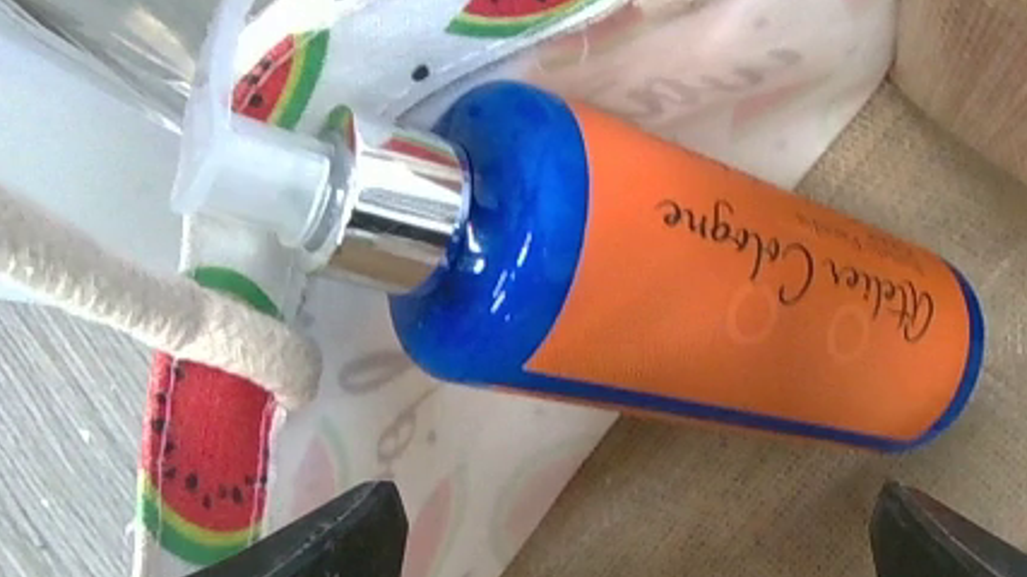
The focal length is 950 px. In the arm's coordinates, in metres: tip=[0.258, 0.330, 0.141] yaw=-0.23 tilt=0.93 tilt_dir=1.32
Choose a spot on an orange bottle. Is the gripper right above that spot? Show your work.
Orange bottle: at (710, 299)
Where the gripper would land: (629, 479)
Offset right in the picture ≈ 0.014 m
Offset up in the picture ≈ 0.037 m
Picture right, in the arm's axes = (cos(yaw), sin(yaw)) = (cos(-0.23), sin(-0.23)) = (0.974, -0.228)
Picture up, in the arm's axes = (-sin(yaw), cos(yaw)) = (0.228, 0.974)
Move = offset right * picture right + offset up * picture up = 0.014 * (0.974, -0.228) + 0.037 * (0.228, 0.974) = (0.022, 0.033) m
New position = tip + move = (0.258, 0.330) + (0.022, 0.033) = (0.280, 0.363) m
Distance to move = sqrt(0.022^2 + 0.033^2) = 0.040 m
Lined up (within 0.02 m)? 0.040 >= 0.02, so no
